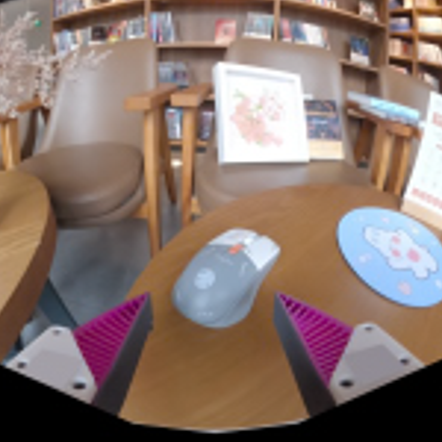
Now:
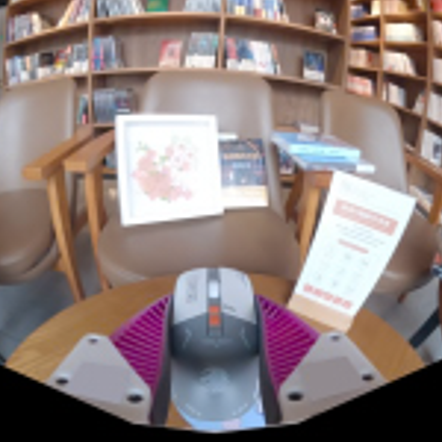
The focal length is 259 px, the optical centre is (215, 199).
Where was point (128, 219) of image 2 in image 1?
[227, 157]
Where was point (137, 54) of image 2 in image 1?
[192, 31]
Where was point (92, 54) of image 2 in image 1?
[150, 28]
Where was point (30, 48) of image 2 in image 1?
[81, 22]
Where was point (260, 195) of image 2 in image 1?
[337, 149]
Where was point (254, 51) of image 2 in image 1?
[307, 33]
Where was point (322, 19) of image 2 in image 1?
[364, 7]
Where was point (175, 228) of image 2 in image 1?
[270, 169]
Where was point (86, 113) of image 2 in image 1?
hidden
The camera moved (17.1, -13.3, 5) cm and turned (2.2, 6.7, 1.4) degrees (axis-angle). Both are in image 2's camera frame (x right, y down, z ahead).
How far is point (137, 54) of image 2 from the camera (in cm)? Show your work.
In image 1: (192, 31)
Lens distortion: too large to triangulate
Estimated depth ≈ 161.0 cm
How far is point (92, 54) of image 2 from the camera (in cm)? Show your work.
In image 1: (150, 28)
Lens distortion: too large to triangulate
Estimated depth ≈ 136.0 cm
